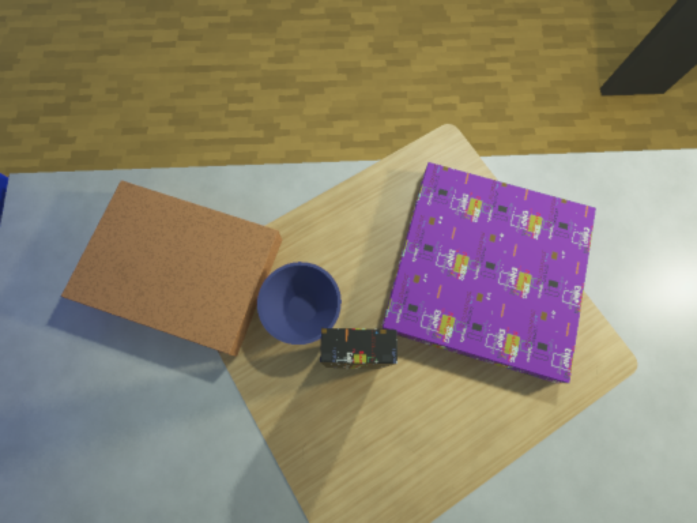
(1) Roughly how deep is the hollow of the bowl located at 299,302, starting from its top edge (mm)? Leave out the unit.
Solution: 44
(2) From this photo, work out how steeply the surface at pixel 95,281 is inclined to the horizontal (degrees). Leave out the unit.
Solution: 0
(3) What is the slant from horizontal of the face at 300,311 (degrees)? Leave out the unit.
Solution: 0
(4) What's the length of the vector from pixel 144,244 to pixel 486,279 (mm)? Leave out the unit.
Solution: 441
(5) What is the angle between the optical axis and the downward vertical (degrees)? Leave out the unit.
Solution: 16
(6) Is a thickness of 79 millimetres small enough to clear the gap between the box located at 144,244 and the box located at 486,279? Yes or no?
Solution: Yes
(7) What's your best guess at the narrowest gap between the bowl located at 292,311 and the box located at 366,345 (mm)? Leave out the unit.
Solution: 6
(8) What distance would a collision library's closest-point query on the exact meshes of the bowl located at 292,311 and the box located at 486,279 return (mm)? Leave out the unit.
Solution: 57
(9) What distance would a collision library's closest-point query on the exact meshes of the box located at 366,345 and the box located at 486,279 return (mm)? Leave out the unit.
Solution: 19
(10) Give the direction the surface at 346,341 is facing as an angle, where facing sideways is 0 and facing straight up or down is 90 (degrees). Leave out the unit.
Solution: 90
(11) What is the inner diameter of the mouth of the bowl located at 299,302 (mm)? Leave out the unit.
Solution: 94
